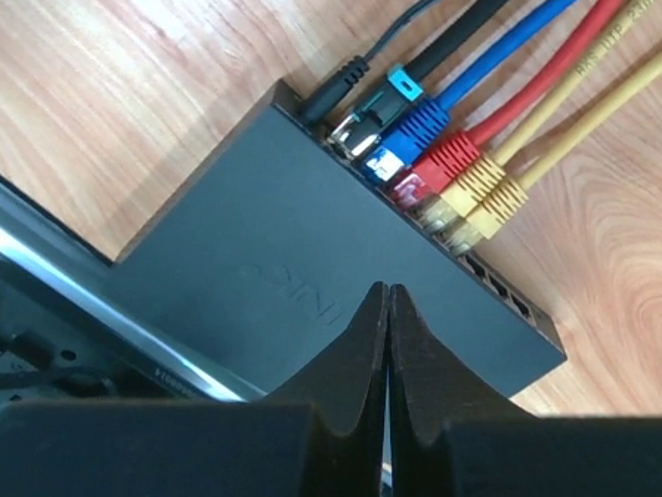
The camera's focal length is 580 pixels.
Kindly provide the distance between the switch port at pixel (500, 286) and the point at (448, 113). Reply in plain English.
I'd say 8.0 centimetres.
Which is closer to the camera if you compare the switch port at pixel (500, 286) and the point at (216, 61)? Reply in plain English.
The point at (216, 61) is closer to the camera.
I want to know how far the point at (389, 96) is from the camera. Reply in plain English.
Maybe 17.9 centimetres.
